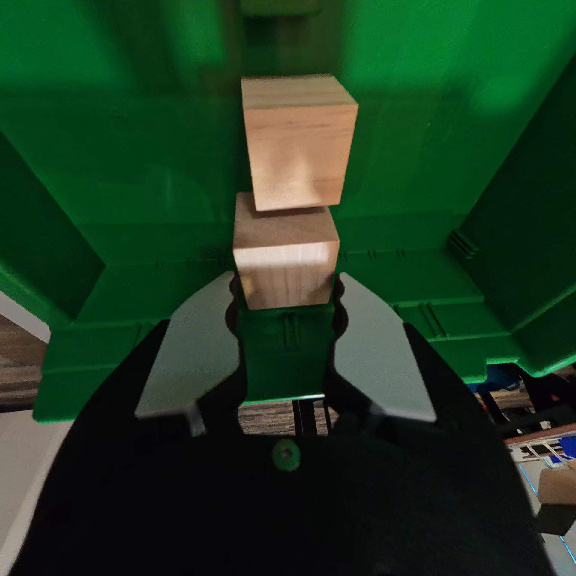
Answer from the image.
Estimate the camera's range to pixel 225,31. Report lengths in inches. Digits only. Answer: 3.7
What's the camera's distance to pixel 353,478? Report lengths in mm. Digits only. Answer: 47
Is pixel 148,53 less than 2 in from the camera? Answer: nope
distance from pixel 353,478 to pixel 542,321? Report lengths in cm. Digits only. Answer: 15.6
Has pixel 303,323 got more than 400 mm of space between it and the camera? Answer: nope
